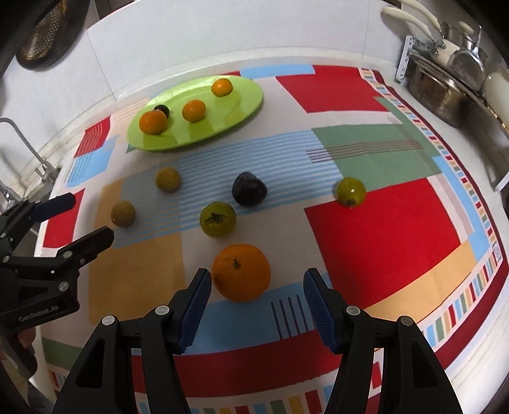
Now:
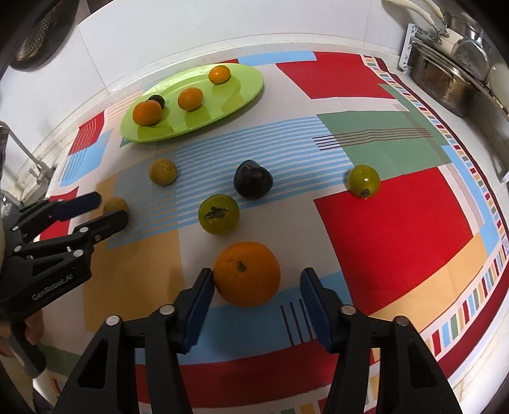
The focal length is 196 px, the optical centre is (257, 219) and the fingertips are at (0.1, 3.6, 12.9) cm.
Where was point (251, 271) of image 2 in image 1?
[244, 270]
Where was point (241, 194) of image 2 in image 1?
[239, 202]
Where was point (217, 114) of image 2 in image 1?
[219, 127]
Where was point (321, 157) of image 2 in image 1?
[313, 169]
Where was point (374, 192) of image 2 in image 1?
[359, 202]
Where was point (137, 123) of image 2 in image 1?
[144, 131]
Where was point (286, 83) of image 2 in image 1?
[284, 97]
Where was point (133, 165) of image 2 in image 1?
[139, 171]
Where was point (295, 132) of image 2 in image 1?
[290, 145]
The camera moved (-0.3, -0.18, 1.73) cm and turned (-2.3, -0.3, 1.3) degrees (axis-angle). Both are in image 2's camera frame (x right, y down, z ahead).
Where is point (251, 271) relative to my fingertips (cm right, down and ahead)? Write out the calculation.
Match in image 1: (244, 270)
Lens distortion: small
Corrected for the turn = (244, 270) rotated by (2.3, 0.3, -1.3) degrees = (246, 262)
Parallax in y = 262 - 271 = -9 px, too small to triangulate
Depth ≈ 9.9 cm
Right of the camera = (x - centre x) * depth / focal length = (251 - 257) * 9.9 / 196 = -0.3 cm
Down from the camera = (y - centre y) * depth / focal length = (271 - 219) * 9.9 / 196 = 2.6 cm
From the fingertips = (right, down, depth) - fingertips = (-0.3, 2.6, 9.9) - (0.1, 3.6, 12.9) = (-0.4, -1.0, -3.0) cm
Between the fingers? maybe
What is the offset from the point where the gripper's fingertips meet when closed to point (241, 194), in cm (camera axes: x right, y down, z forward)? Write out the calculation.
Match in image 1: (239, 202)
Lens distortion: small
Corrected for the turn = (239, 202) rotated by (2.3, 0.3, -1.3) degrees = (239, 194)
Parallax in x = 239 - 241 = -2 px, too small to triangulate
Depth ≈ 14.6 cm
Right of the camera = (x - centre x) * depth / focal length = (241 - 257) * 14.6 / 196 = -1.2 cm
Down from the camera = (y - centre y) * depth / focal length = (194 - 219) * 14.6 / 196 = -1.9 cm
From the fingertips = (right, down, depth) - fingertips = (-1.2, -1.9, 14.6) - (0.1, 3.6, 12.9) = (-1.3, -5.5, 1.7) cm
Between the fingers? no
